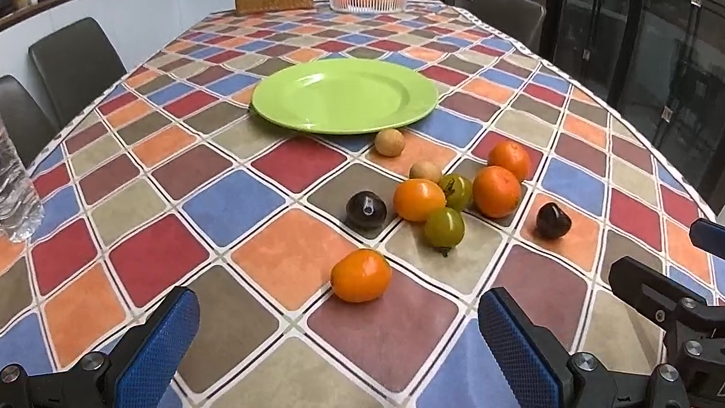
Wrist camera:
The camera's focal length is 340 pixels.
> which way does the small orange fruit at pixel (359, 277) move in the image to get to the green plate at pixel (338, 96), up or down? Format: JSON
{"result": "up"}
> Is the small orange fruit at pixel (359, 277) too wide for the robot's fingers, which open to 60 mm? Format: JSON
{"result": false}
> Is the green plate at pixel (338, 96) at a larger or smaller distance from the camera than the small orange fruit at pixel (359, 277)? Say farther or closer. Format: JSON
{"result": "farther"}
